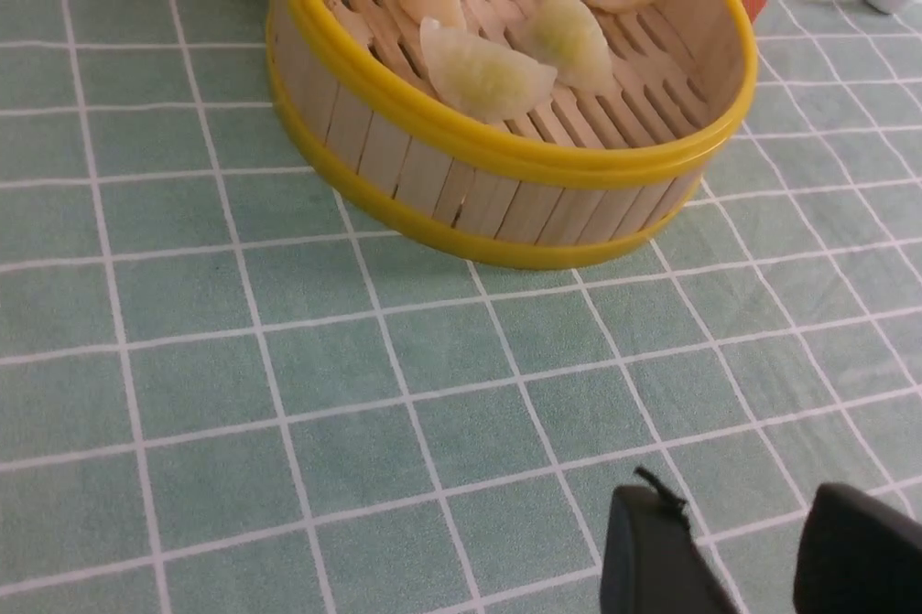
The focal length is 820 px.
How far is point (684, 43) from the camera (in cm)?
41.0
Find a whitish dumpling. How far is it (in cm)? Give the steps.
Position in the image: (491, 80)
Edge pixels: (424, 57), (541, 102)
Span in pixels = √((541 − 424)² + (102 − 57)²) = 125 px
Physical span ≈ 5.6 cm
Distance = focal length × physical span ÷ span in pixels = 820 × 5.6 ÷ 125 = 36.7 cm
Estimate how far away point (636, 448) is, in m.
0.324
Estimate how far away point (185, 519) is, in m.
0.262
